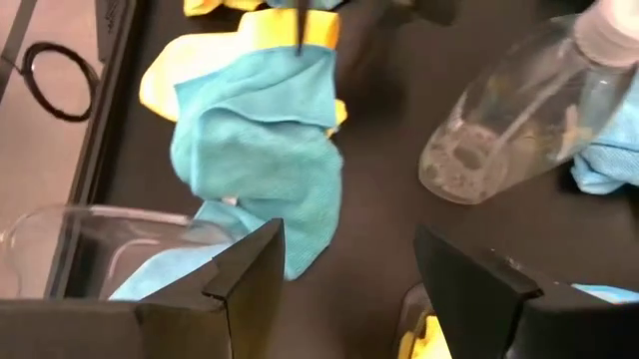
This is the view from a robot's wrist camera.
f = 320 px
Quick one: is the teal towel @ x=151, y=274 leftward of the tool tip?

yes

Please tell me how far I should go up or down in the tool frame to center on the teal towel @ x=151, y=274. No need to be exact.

Move 7 centimetres down.

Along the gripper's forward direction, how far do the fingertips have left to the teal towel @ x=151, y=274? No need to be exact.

Around 8 centimetres forward.

